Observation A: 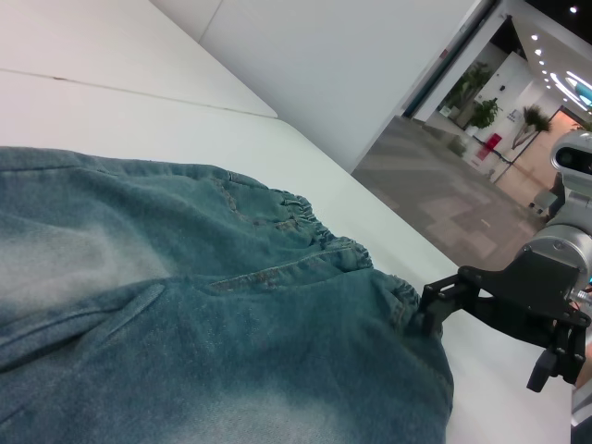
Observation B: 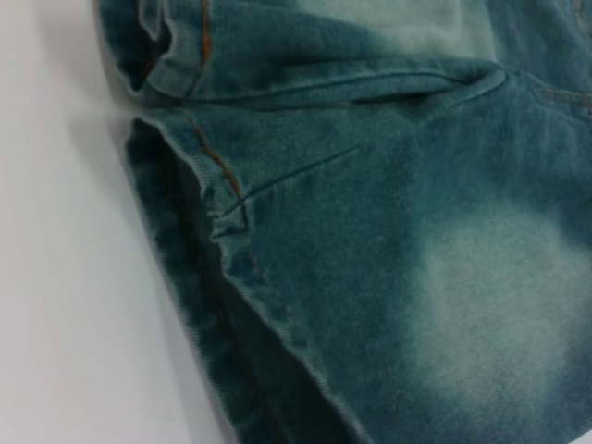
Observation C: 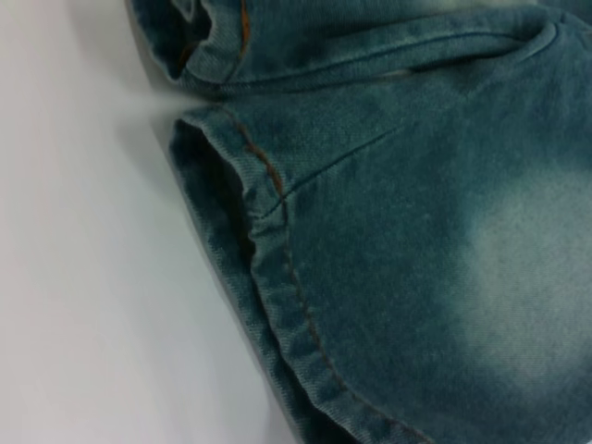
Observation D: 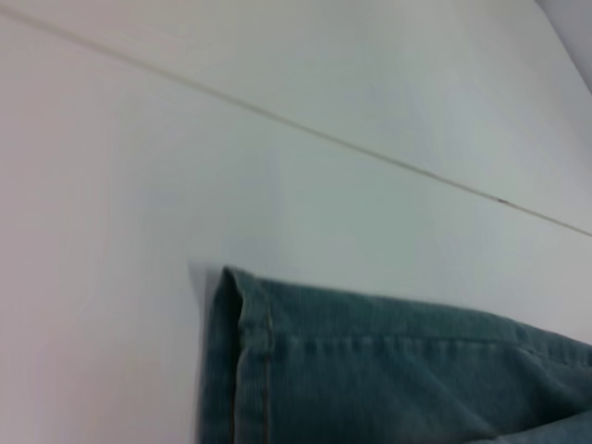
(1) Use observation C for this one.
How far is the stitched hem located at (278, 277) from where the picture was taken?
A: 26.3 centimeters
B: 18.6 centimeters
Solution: B
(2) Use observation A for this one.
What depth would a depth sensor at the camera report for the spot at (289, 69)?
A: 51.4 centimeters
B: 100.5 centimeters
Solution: B
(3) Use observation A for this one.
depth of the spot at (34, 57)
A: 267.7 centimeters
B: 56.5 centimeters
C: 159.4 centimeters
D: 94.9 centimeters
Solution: B
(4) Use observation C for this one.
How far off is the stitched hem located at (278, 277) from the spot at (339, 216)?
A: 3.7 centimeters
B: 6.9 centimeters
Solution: A
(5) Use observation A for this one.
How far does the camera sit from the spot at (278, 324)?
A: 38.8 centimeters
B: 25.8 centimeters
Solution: A
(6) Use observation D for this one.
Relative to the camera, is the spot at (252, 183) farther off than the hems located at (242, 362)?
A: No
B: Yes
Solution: B
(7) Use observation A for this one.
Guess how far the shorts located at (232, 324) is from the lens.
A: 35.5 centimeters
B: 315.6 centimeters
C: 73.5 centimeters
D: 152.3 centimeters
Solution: A
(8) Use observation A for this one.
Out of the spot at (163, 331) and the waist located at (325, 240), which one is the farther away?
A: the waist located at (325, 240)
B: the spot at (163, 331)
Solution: A
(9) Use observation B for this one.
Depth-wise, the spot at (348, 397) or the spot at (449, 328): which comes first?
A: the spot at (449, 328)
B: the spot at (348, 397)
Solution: B
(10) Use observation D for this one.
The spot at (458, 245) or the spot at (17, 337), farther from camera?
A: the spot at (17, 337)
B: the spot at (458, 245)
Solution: B
